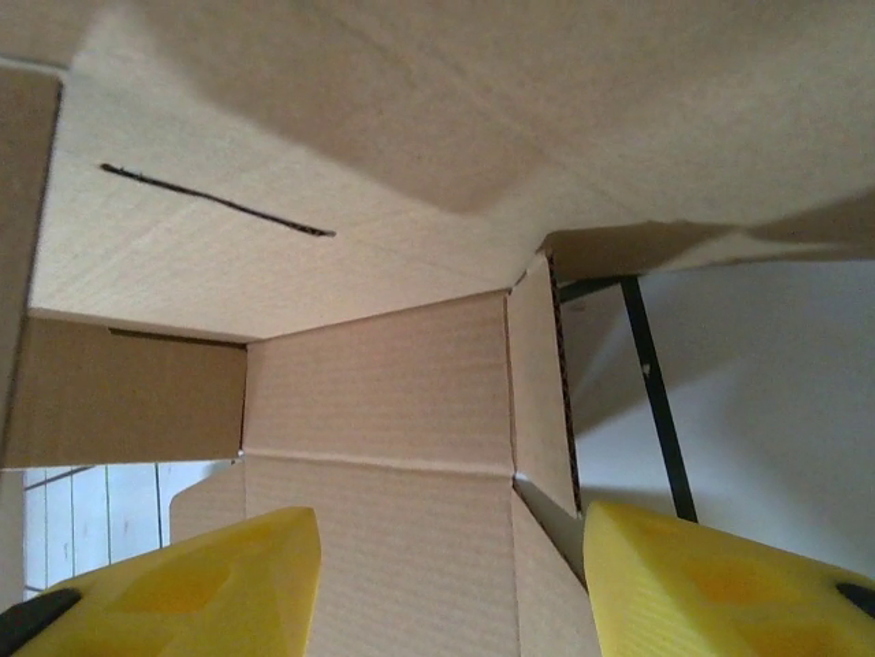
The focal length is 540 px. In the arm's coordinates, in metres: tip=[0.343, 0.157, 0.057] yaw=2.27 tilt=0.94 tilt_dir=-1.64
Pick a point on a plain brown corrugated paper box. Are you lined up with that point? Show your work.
Plain brown corrugated paper box: at (387, 423)
Going straight down, the gripper lands at: (586, 499)
Gap right in the picture: about -0.069 m
Gap up in the picture: about 0.016 m
Picture right, in the arm's axes = (cos(yaw), sin(yaw)) = (cos(2.27), sin(2.27)) = (-0.644, 0.765)
Picture up, in the arm's axes = (-sin(yaw), cos(yaw)) = (-0.765, -0.644)
Move = gap right * picture right + gap up * picture up = -0.069 * (-0.644, 0.765) + 0.016 * (-0.765, -0.644) = (0.032, -0.063) m
Target = tip + move = (0.343, 0.157) + (0.032, -0.063) = (0.375, 0.094) m
Distance to move = sqrt(0.032^2 + (-0.063)^2) = 0.071 m
Lined up (within 0.02 m)? 0.071 >= 0.02, so no
